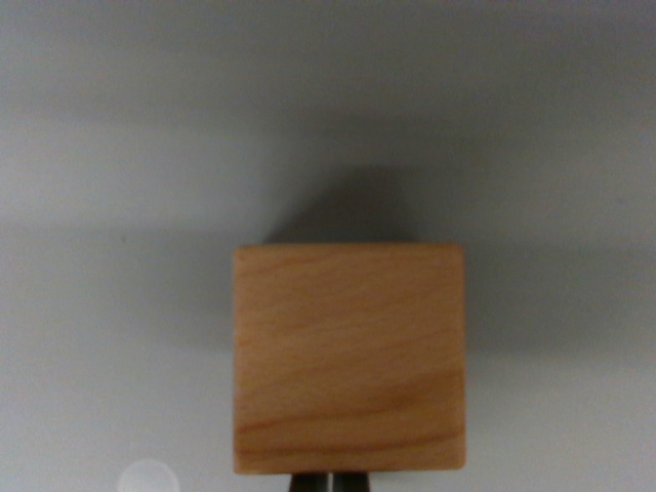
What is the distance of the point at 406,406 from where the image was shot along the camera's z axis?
116 mm

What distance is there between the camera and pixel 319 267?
0.12 m

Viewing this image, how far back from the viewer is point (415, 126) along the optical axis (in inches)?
6.28

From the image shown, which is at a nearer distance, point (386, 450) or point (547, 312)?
point (386, 450)

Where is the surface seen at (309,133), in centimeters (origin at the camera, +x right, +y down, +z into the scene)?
(-0.6, -3.0, 15.9)

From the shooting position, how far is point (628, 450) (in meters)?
0.16

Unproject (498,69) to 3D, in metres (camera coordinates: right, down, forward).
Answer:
(0.042, -0.046, 0.158)

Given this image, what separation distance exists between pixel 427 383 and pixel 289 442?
0.03m

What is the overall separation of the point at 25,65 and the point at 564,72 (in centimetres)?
13.4

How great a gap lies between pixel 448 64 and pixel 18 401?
13.8cm

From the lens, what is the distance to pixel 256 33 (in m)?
0.16

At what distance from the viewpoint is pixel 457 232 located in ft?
0.53

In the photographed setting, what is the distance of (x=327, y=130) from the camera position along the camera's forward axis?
6.26 inches

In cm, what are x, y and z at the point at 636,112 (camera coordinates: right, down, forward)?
(7.7, -3.5, 16.0)

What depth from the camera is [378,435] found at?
0.12 metres

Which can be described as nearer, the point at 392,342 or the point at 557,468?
the point at 392,342

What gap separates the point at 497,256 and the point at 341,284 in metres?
0.06

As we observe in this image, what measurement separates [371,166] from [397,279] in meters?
0.05

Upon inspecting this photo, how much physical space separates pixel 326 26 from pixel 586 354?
0.11 m

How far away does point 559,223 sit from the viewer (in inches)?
6.35

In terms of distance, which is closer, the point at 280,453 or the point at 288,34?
the point at 280,453
